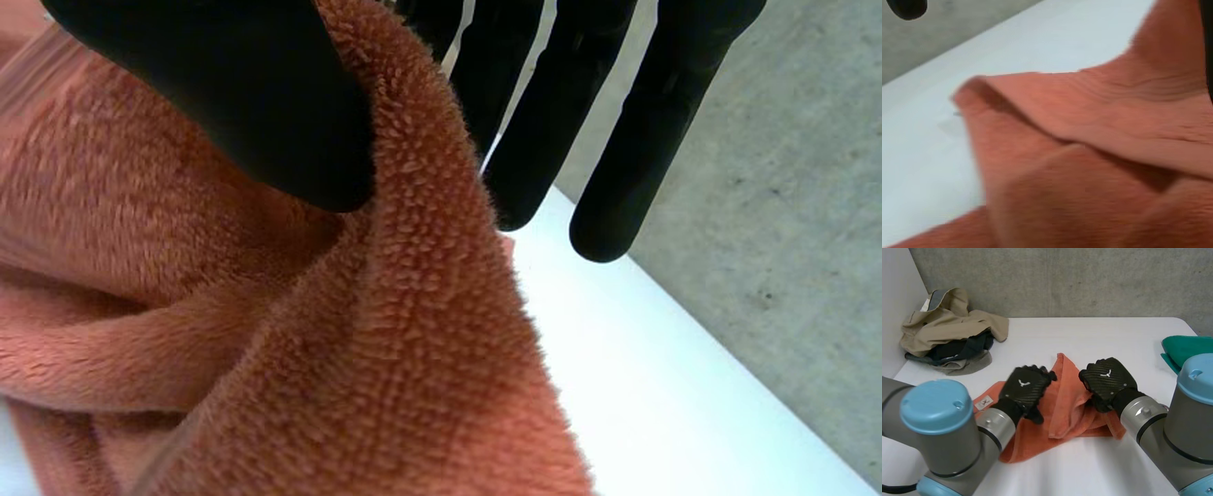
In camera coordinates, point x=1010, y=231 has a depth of 8.7 inches.
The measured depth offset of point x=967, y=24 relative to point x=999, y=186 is 19.6 inches.
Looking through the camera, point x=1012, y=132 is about 13.3 inches away.
